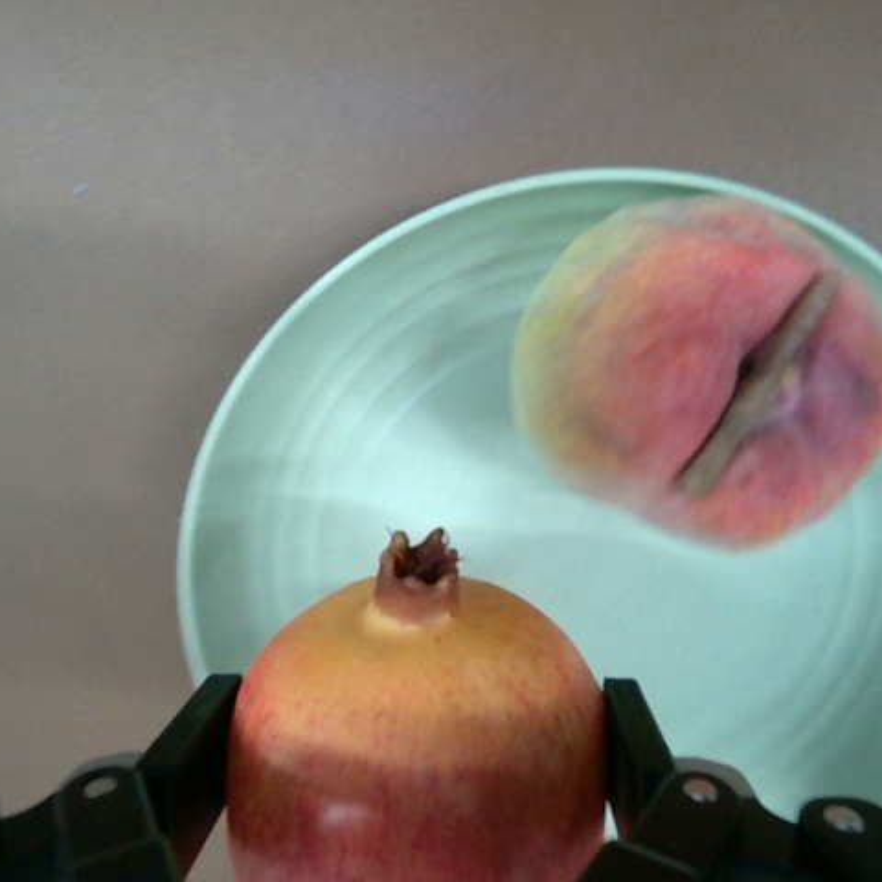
If the centre marker had to be moved to sit on the peach at (704, 368), should the marker go right or left?
Answer: Right
Switching this landscape shot to portrait by rotating it 90 degrees to the left, is the peach at (704, 368) above or below the pomegranate at (419, 734)?
Answer: Above
Which side of the image centre has room free of the plate at (824, 662), left or right?
Answer: Left
